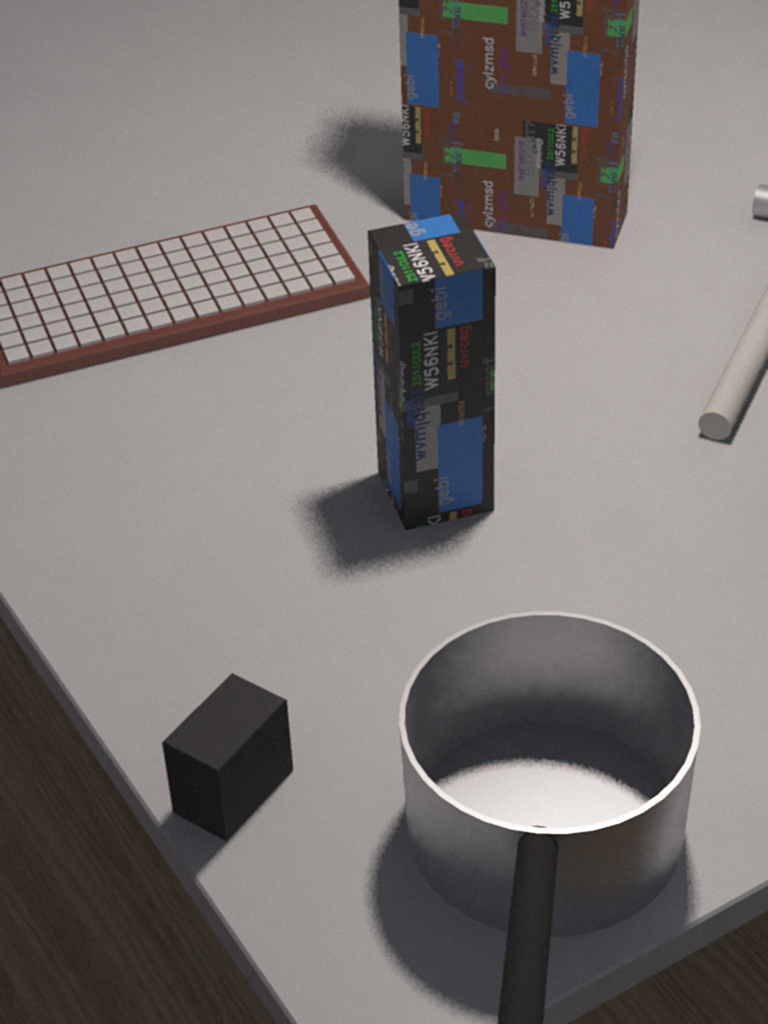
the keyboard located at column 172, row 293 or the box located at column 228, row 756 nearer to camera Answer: box
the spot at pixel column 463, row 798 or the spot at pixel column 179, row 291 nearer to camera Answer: spot at pixel column 463, row 798
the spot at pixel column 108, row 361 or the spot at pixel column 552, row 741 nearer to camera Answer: spot at pixel column 552, row 741
